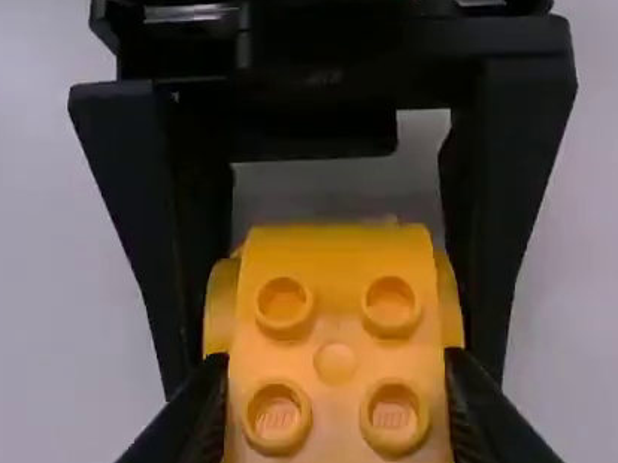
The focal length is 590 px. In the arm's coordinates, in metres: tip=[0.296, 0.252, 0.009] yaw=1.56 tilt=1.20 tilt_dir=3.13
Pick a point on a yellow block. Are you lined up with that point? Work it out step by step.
Yellow block: pixel (335, 318)
Where the gripper would land if it went straight down: (343, 384)
Offset right in the image ≈ -0.002 m
Offset up in the image ≈ 0.006 m
Image right, in the arm's axes = (cos(yaw), sin(yaw)) = (cos(1.56), sin(1.56)) = (0.011, 1.000)
Image up, in the arm's axes = (-sin(yaw), cos(yaw)) = (-1.000, 0.011)
Move = offset right * image right + offset up * image up = -0.002 * (0.011, 1.000) + 0.006 * (-1.000, 0.011) = (-0.006, -0.002) m
Target = tip + move = (0.296, 0.252) + (-0.006, -0.002) = (0.290, 0.250) m
Distance to move = sqrt((-0.006)^2 + (-0.002)^2) = 0.006 m
Lined up (within 0.02 m)? 0.006 < 0.02, so yes
